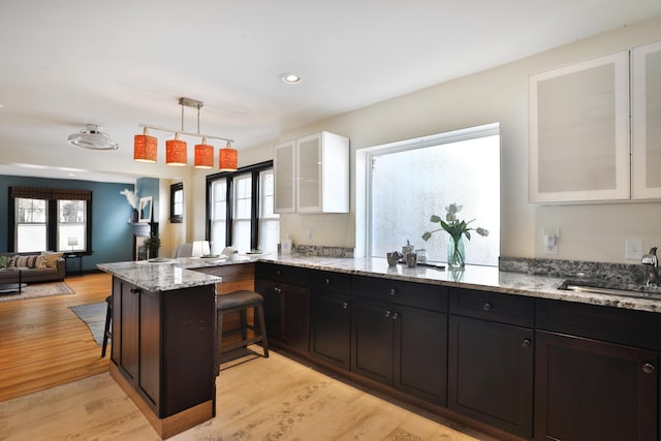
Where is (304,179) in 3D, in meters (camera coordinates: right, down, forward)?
(-0.27, -0.43, 3.49)

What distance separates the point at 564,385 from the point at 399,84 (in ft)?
7.71

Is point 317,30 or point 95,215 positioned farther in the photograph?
point 95,215

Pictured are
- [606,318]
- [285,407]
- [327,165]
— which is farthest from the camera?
[327,165]

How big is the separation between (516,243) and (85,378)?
11.5 ft

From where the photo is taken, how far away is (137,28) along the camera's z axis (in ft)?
6.57

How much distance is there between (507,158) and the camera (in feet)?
8.00

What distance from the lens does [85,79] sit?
2.70 metres

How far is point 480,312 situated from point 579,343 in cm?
47

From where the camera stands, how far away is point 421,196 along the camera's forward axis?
10.2 ft

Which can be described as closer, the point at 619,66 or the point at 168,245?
the point at 619,66

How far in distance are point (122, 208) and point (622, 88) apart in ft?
33.3

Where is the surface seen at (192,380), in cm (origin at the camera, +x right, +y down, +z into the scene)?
(-86, 100, 211)

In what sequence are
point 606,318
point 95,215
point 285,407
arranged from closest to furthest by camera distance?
point 606,318 < point 285,407 < point 95,215

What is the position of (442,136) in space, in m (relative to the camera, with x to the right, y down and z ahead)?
(0.97, -0.72, 2.91)

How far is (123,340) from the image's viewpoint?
8.32ft

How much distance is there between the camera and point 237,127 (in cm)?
412

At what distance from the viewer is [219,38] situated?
2127 mm

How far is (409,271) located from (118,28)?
2.42m

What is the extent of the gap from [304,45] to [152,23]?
2.95ft

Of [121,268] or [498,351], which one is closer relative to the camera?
[498,351]

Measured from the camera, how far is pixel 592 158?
187 centimetres

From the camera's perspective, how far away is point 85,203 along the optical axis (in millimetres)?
8555
